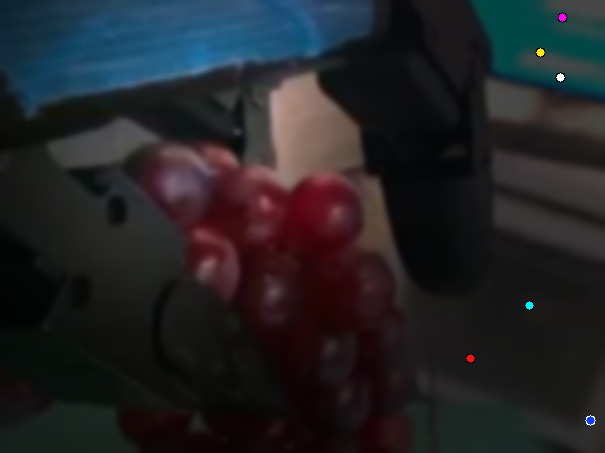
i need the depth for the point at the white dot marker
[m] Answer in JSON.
{"estimate_m": 1.20}
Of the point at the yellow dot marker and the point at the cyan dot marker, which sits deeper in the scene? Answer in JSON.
{"estimate": "point at the cyan dot marker"}
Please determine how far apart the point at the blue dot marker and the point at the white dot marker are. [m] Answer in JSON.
{"estimate_m": 0.84}
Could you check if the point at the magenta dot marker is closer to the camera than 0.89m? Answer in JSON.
{"estimate": false}
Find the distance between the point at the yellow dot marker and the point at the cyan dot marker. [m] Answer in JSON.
{"estimate_m": 0.60}
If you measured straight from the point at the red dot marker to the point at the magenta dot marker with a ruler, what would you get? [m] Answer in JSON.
{"estimate_m": 0.82}
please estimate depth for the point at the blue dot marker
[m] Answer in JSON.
{"estimate_m": 1.52}
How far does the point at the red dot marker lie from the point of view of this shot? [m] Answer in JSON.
{"estimate_m": 1.56}
